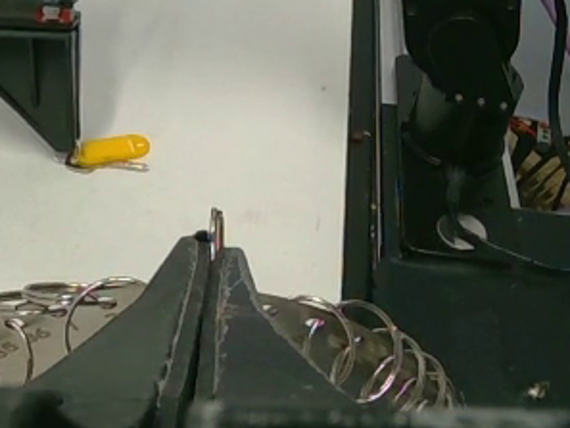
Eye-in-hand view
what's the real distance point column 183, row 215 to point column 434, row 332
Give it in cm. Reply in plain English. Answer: Going straight from point column 183, row 215 to point column 434, row 332 covers 16.1 cm.
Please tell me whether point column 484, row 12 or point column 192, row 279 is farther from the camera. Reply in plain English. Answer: Measured from the camera, the farther of point column 484, row 12 and point column 192, row 279 is point column 484, row 12.
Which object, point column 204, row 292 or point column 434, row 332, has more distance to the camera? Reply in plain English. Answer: Comparing point column 204, row 292 with point column 434, row 332, the object at greater depth is point column 434, row 332.
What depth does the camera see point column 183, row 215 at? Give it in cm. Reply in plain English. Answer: The camera sees point column 183, row 215 at a depth of 45.7 cm.
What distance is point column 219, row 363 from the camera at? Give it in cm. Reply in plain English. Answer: From the viewpoint of this photo, point column 219, row 363 is 8.7 cm away.
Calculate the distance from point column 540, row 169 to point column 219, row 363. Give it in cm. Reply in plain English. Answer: Straight-line distance, point column 540, row 169 to point column 219, row 363: 46.8 cm.
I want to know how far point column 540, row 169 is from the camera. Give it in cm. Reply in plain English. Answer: Along the camera's viewing axis, point column 540, row 169 is 51.7 cm out.
